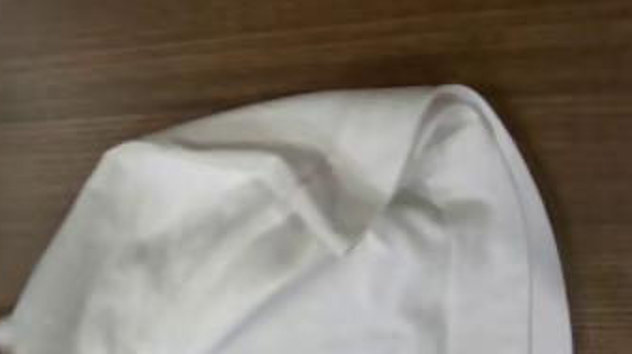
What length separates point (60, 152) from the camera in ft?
0.72

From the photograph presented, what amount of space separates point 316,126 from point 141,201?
70 millimetres

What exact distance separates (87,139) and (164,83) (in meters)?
0.04

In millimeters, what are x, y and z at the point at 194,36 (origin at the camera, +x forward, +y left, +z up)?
(211, 43, 50)

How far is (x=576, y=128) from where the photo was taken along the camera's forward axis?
0.676ft

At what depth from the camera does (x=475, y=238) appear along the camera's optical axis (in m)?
0.21

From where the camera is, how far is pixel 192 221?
219 mm

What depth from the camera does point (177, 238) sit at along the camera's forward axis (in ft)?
0.72

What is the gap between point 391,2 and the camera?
0.673ft

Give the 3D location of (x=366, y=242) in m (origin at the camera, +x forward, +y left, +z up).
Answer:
(0.214, -0.016, -0.022)

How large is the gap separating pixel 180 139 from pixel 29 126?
6.3cm

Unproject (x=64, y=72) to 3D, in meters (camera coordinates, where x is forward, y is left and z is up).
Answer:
(0.217, 0.094, 0.040)

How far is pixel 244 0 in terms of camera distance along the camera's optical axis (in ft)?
0.68

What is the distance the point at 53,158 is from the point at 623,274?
200mm

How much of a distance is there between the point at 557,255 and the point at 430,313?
44 millimetres

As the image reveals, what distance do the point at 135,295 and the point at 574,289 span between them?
151mm

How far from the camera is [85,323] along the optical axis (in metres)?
0.23

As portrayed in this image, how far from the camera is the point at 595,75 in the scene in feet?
0.67
